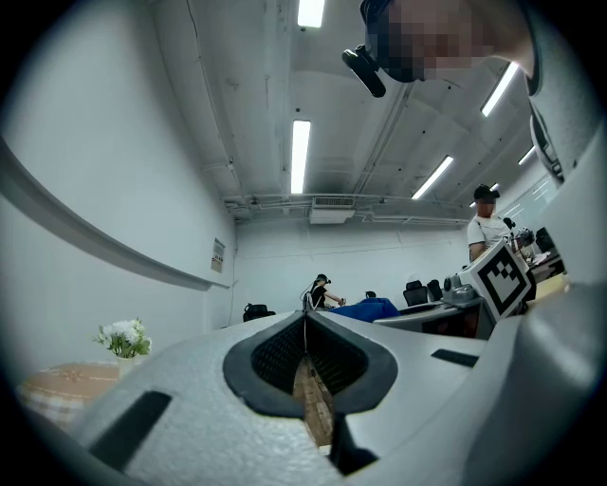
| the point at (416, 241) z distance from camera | 3.245 meters. |
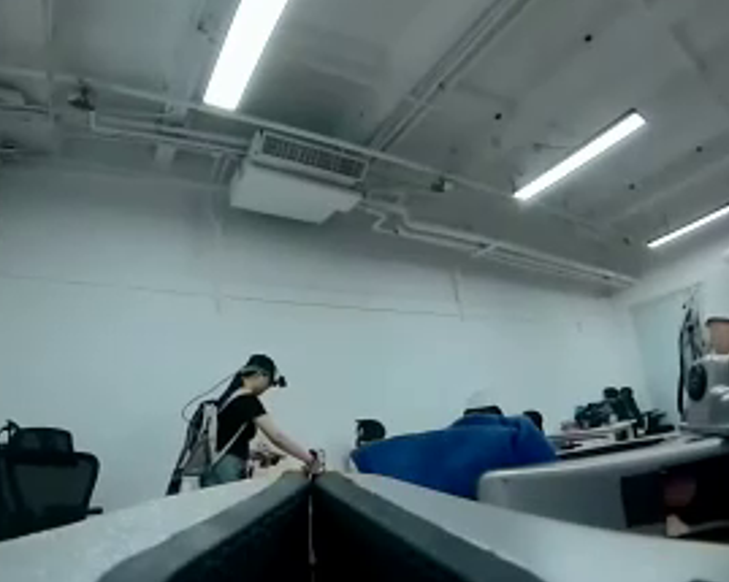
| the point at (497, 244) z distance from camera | 3.815 meters. |
